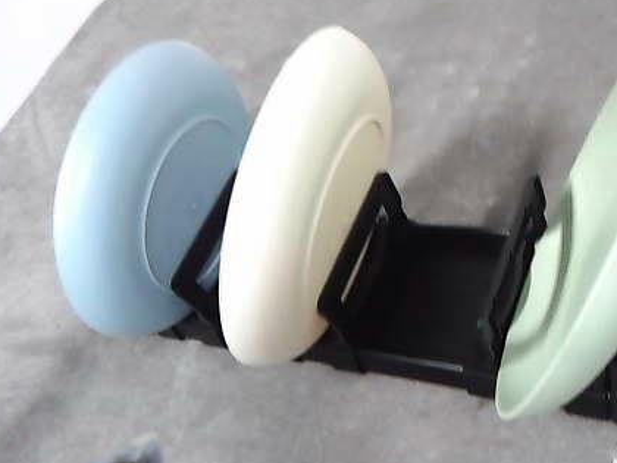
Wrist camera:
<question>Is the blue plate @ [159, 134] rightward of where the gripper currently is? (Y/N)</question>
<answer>N</answer>
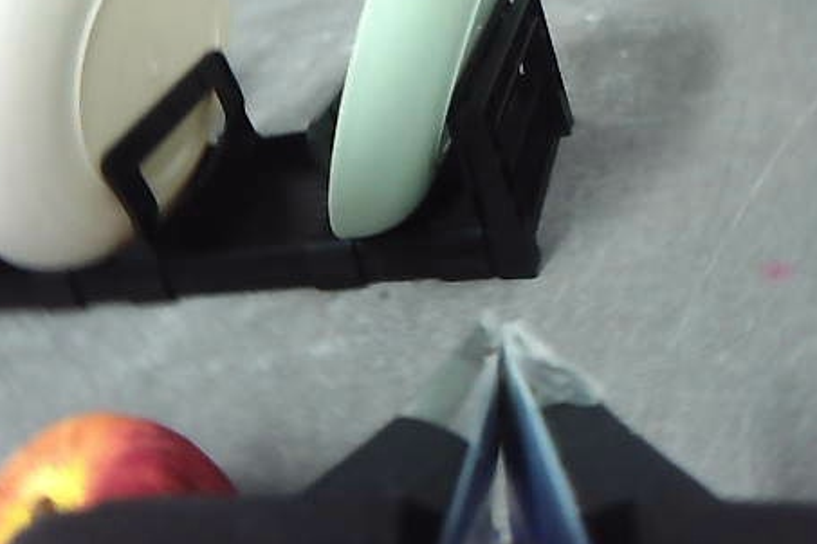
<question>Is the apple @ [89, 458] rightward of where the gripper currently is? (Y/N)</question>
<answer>N</answer>
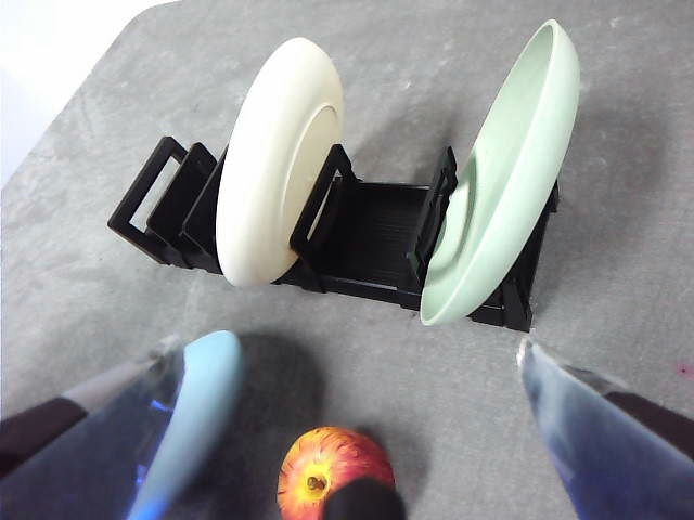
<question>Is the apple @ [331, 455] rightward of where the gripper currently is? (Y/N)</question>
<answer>N</answer>
